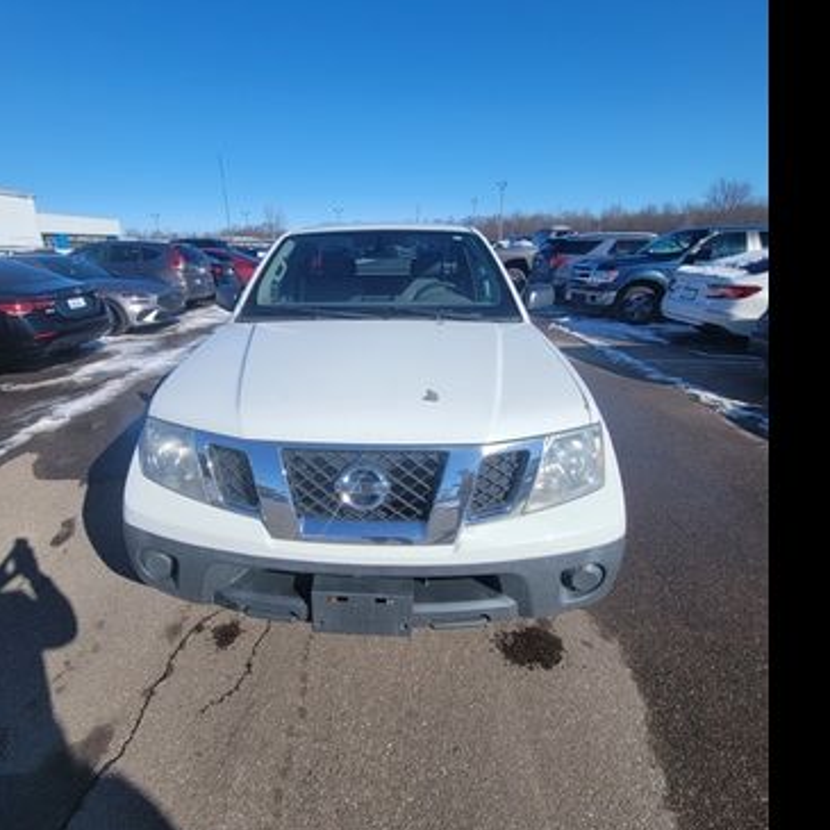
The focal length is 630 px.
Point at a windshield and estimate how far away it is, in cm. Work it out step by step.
Pixel: (383, 278)
Endpoints: (255, 283), (503, 278)
Size in the image = √((503 - 255)² + (283 - 278)²) = 248 px
Real size ≈ 154.1 cm
Distance = focal length × real size / size in the image = 630 × 154.1 / 248 = 391.5 cm
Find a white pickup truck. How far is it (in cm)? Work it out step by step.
Pixel: (378, 449)
Endpoints: (137, 444), (610, 453)
Size in the image = √((610 - 137)² + (453 - 444)²) = 473 px
Real size ≈ 171.6 cm
Distance = focal length × real size / size in the image = 630 × 171.6 / 473 = 228.6 cm
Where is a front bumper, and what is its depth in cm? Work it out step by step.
Pixel: (371, 581)
Endpoints: (135, 571), (608, 590)
Size in the image = √((608 - 135)² + (590 - 571)²) = 473 px
Real size ≈ 166.7 cm
Distance = focal length × real size / size in the image = 630 × 166.7 / 473 = 222.0 cm
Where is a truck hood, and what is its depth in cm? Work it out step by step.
Pixel: (374, 380)
Endpoints: (164, 380), (583, 385)
Size in the image = √((583 - 164)² + (385 - 380)²) = 419 px
Real size ≈ 167.6 cm
Distance = focal length × real size / size in the image = 630 × 167.6 / 419 = 252.0 cm
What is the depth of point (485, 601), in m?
2.185
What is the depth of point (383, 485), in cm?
219.4
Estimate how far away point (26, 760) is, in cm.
222.9
